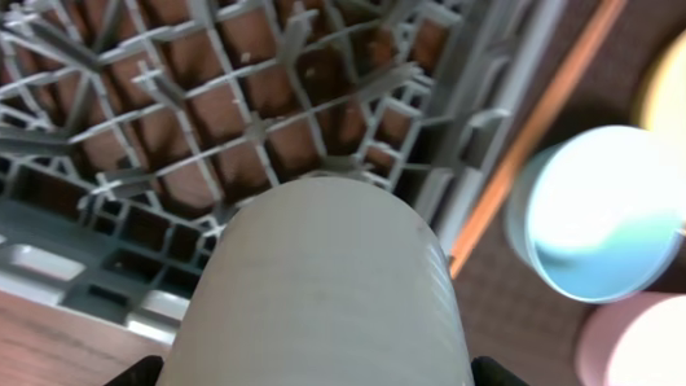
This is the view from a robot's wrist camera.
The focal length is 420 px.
**Does a 0.2 meters opening suffice to grasp the light blue bowl across its width? Return a boolean.**
true

**What distance is there between the light blue bowl at column 596, row 201 and the yellow plate at column 682, row 97? Give it in m.**
0.103 meters

**How far away does the light blue bowl sit from the point where this was shot? Give it in m.**
0.329 meters

